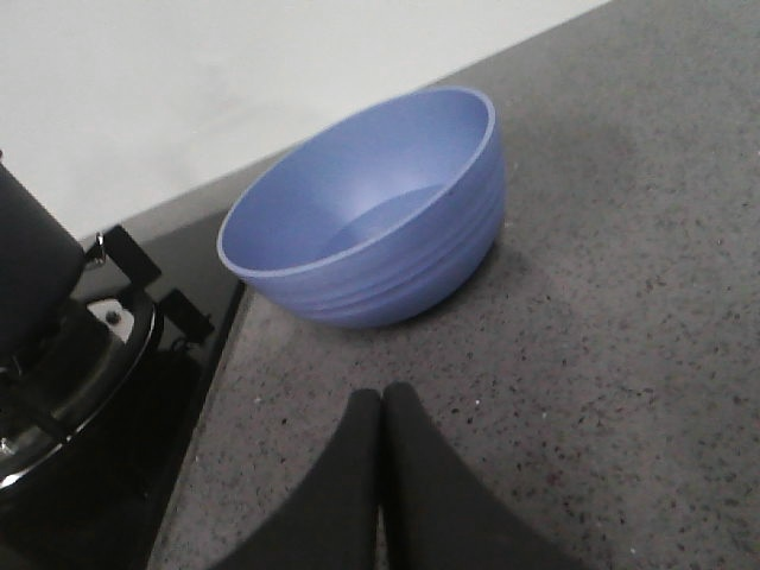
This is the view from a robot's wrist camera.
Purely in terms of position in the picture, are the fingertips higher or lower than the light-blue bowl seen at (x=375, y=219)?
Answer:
lower
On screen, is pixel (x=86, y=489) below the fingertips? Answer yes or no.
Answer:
yes
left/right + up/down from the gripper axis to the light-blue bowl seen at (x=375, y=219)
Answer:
left: 0.2 centimetres, down: 2.2 centimetres
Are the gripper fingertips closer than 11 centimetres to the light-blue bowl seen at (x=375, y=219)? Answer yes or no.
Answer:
no
